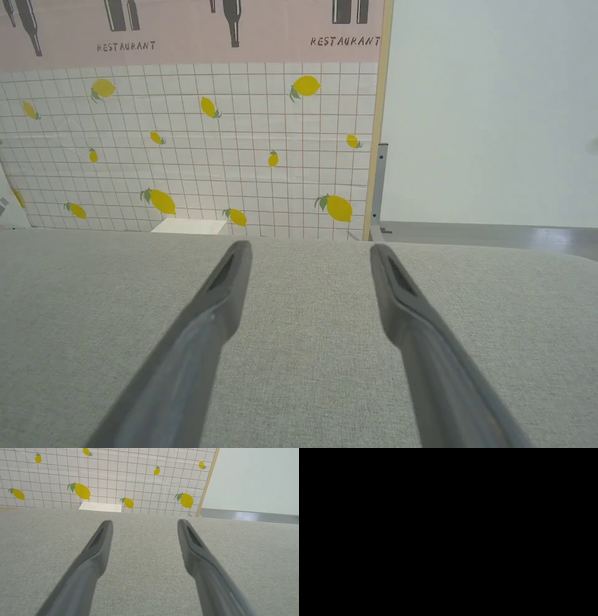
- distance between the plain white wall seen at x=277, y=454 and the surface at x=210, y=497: 49.3 centimeters.
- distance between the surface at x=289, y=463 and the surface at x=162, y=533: 126.8 centimeters.
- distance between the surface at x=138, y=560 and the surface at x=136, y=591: 6.1 centimeters.
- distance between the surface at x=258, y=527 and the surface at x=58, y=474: 87.9 centimeters.
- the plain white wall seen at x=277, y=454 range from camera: 108.2 centimeters.
